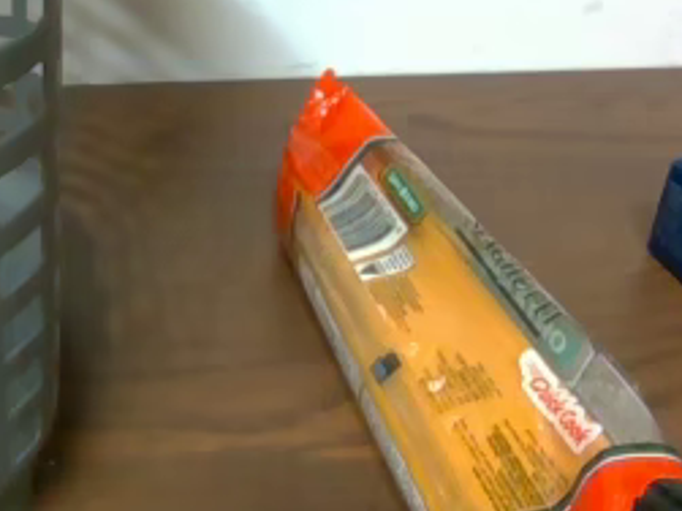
Prompt: Which one is deeper in the image, the spot at (112, 506) or the spot at (158, 327)?
Response: The spot at (158, 327).

Prompt: what depth is the spot at (523, 373) at
Roughly is fine.
Response: 303 mm.

Prompt: is the spot at (96, 123) further away than 200 mm from cam
Response: Yes.

Prompt: i need the depth for the spot at (362, 235)
Roughly is fine.
Response: 371 mm.

